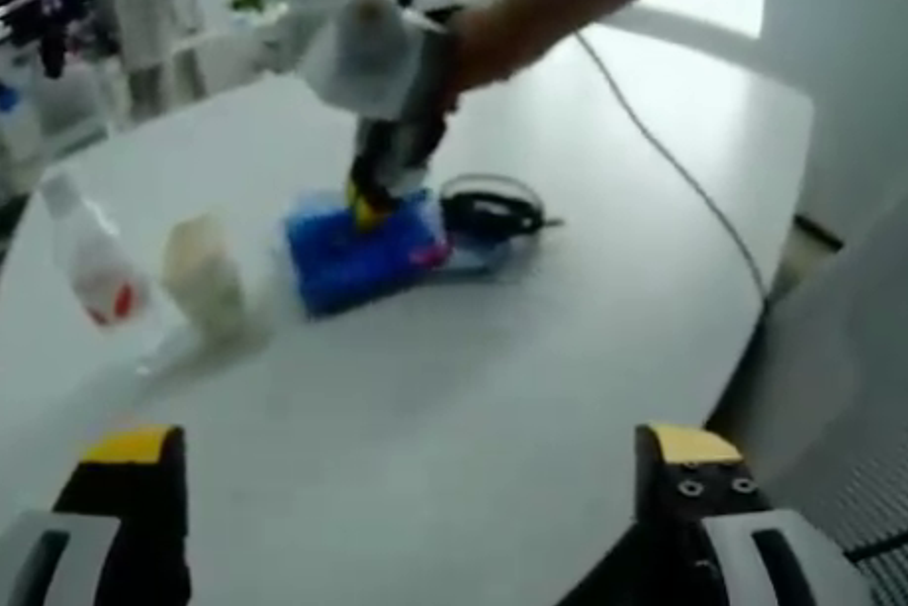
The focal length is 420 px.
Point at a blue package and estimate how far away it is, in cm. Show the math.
Position in the image: (345, 264)
Edges: (294, 265), (438, 229)
Size in the image = √((438 − 294)² + (265 − 229)²) = 148 px
True size ≈ 12.5 cm
Distance from the camera = focal length × true size / size in the image = 420 × 12.5 / 148 = 35.5 cm
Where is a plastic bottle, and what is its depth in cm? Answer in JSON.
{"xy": [107, 286], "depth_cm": 23.2}
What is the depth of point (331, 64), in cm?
21.7
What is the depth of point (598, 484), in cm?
20.1
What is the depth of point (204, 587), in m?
0.161
